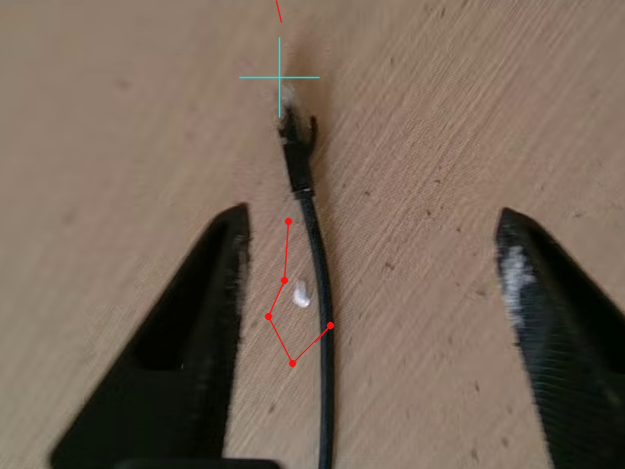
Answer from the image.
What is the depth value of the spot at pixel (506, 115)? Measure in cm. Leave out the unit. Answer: 19.5
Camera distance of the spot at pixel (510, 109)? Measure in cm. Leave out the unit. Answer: 19.4
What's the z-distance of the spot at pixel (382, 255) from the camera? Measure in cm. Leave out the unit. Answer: 20.5
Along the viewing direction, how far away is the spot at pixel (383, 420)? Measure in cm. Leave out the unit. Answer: 20.9
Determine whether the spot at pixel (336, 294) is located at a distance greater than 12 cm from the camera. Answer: yes
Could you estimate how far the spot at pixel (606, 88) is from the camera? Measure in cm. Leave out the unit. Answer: 18.7
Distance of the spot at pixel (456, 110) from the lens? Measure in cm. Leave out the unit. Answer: 19.8
